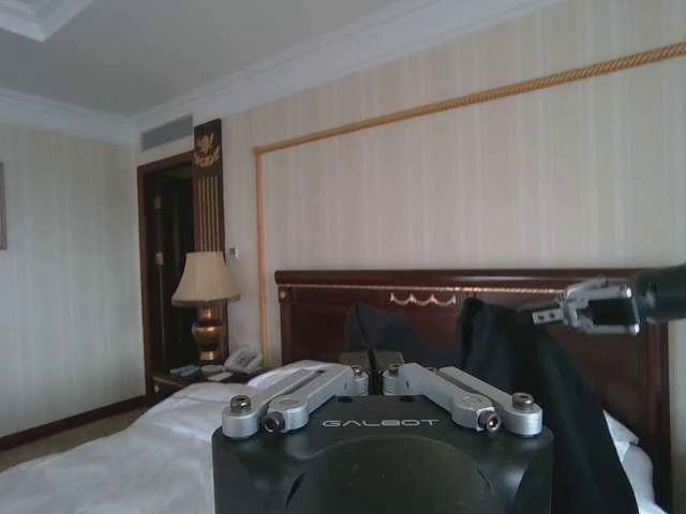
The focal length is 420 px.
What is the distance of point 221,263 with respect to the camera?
107.90 inches

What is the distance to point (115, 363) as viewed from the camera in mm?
3520

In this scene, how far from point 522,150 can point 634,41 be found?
52.6 cm

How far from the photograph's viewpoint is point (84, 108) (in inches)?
130.34

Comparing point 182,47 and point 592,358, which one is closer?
point 592,358

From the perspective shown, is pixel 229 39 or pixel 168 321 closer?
pixel 229 39

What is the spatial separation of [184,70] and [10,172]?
148.8cm

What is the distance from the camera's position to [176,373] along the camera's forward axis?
2.537 meters

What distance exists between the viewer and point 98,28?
2194 millimetres

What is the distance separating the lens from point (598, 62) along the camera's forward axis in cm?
162.4

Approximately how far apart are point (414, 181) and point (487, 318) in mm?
1752

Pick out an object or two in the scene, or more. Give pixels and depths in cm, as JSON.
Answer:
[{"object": "lamp", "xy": [206, 295], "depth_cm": 260.6}, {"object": "headboard", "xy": [429, 305], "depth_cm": 202.4}]

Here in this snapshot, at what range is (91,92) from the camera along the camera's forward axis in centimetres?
302.5

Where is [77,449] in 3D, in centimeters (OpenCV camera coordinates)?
(-98.1, 68.6, 153.8)

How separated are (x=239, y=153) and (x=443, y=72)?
4.842ft

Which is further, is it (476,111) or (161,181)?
(161,181)

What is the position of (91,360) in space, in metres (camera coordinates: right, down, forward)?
(-2.040, 0.788, 3.378)

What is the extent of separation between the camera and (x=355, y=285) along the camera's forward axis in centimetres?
225.4
